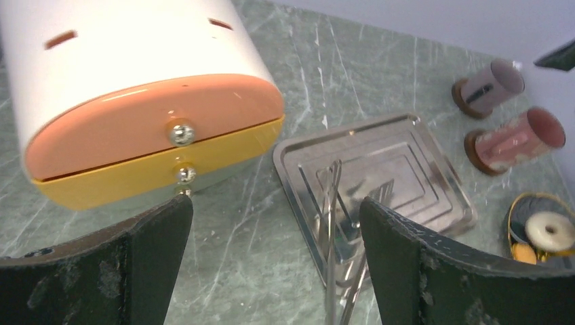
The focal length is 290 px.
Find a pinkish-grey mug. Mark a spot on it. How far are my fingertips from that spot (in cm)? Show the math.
Where the fingertips would meet: at (274, 198), depth ≈ 14.9 cm
Pinkish-grey mug: at (482, 91), depth ≈ 61.5 cm
Forward = object depth − fingertip depth = 61.5 − 14.9 = 46.6 cm
Right of the fingertips ≈ 42.2 cm
Down from the fingertips ≈ -17.2 cm
Total distance = √(forward² + right² + down²) = √(46.6² + 42.2² + (-17.2)²) = 65.2 cm
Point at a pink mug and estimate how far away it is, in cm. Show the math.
Pixel: (502, 147)
Edges: (507, 122), (523, 161)
Apparent size = √((523 − 507)² + (161 − 122)²) = 42 px
True size ≈ 8.0 cm
Distance = focal length × true size / apparent size = 290 × 8.0 / 42 = 55.2 cm
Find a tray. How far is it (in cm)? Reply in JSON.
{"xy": [386, 149], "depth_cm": 55.9}
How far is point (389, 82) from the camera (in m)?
0.635
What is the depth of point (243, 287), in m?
0.395
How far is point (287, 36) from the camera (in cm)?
59.9
